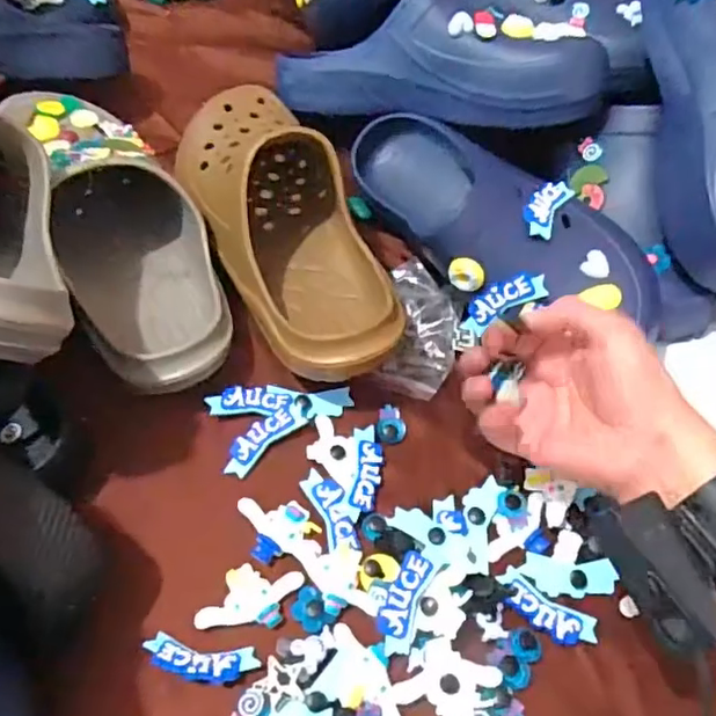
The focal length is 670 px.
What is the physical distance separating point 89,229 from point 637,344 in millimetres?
423

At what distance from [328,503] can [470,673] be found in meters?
0.128

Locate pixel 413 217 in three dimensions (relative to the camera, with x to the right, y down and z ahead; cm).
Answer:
(4.0, -10.3, 48.7)

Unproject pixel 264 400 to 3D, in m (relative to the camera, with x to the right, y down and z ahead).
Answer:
(-0.064, 0.029, 0.461)

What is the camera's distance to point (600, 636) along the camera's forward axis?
1.290 feet

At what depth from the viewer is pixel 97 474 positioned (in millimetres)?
416

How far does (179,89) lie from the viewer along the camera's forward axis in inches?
24.70

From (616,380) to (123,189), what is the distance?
16.58 inches

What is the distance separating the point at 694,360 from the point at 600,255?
4.64 inches

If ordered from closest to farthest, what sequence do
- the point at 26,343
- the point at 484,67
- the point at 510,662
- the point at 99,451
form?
the point at 26,343, the point at 510,662, the point at 99,451, the point at 484,67

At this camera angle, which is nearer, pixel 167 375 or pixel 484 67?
pixel 167 375

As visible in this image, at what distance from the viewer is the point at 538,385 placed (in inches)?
15.85

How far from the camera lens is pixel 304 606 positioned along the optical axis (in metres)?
0.392

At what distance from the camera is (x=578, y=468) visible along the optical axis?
373 millimetres

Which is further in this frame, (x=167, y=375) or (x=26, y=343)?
(x=167, y=375)

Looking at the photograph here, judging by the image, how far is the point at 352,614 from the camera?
393 millimetres

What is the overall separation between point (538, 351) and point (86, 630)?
12.03 inches

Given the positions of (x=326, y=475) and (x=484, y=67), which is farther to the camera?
(x=484, y=67)

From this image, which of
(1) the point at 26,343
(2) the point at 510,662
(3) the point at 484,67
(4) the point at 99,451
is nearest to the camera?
(1) the point at 26,343

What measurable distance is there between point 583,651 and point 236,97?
0.490 meters

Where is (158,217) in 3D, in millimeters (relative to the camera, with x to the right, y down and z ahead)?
(-173, -122, 579)

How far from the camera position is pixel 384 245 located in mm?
549

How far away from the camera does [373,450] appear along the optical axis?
446 millimetres
